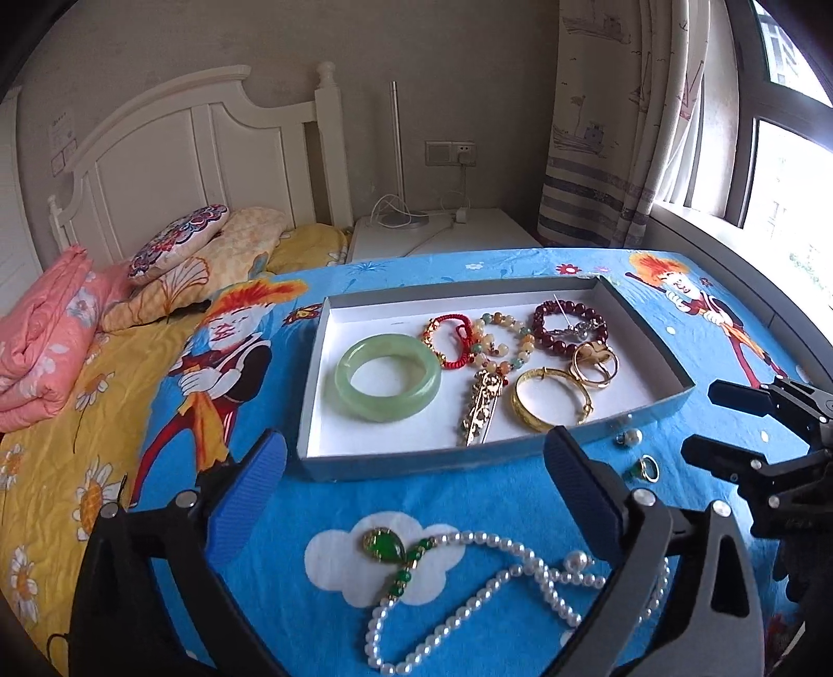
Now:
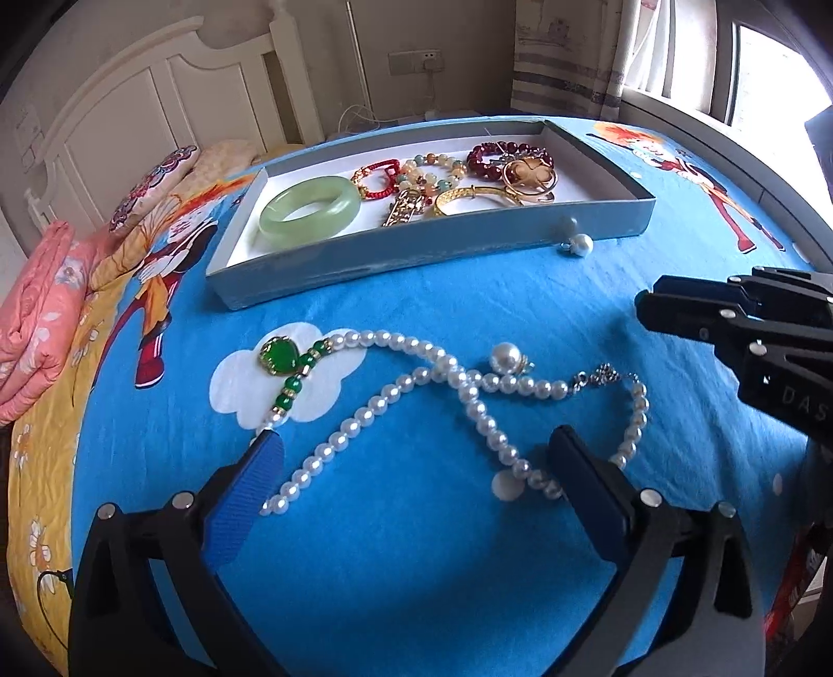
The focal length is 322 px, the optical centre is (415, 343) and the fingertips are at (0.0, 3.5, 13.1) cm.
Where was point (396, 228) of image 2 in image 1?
[490, 442]
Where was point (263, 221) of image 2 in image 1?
[340, 380]
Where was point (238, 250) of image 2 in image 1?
[315, 411]
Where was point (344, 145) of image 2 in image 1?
[413, 288]
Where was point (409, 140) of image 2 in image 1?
[476, 291]
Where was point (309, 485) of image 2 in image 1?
[430, 654]
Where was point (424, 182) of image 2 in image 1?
[497, 353]
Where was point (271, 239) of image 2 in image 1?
[352, 407]
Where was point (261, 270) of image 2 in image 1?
[360, 462]
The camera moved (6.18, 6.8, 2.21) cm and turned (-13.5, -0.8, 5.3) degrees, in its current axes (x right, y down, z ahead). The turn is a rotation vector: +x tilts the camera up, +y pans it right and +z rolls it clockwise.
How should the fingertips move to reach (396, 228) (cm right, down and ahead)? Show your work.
Same point in image 1: (490, 442)
Lens distortion: too large to triangulate
Estimated depth: about 15.4 cm
Right of the camera: about -0.9 cm
Down from the camera: about -5.7 cm
Offset = (right, down, depth) - fingertips = (-0.9, -5.7, 15.4) - (0.0, 3.5, 13.1) = (-0.9, -9.2, 2.3) cm
Would the fingertips close on that exact spot? no
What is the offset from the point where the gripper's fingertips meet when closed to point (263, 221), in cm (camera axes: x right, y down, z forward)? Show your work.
Same point in image 1: (340, 380)
Lens distortion: too large to triangulate
Estimated depth: about 19.9 cm
Right of the camera: about -10.8 cm
Down from the camera: about -8.7 cm
Offset = (right, down, depth) - fingertips = (-10.8, -8.7, 19.9) - (0.0, 3.5, 13.1) = (-10.8, -12.2, 6.8) cm
Would the fingertips close on that exact spot? no
